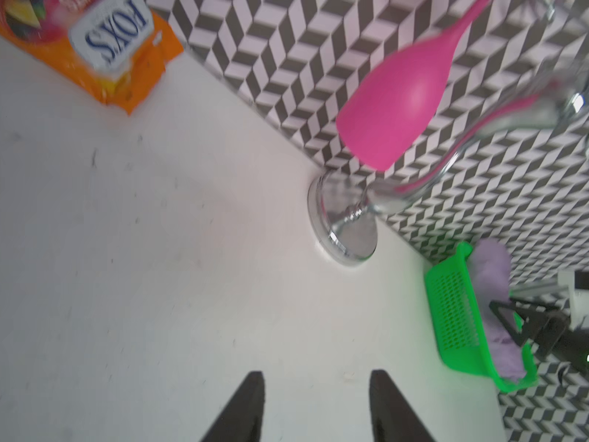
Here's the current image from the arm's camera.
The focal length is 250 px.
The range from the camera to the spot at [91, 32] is 22 cm.
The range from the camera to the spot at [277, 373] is 26 cm.
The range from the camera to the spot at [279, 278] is 30 cm.
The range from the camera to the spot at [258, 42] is 32 cm.
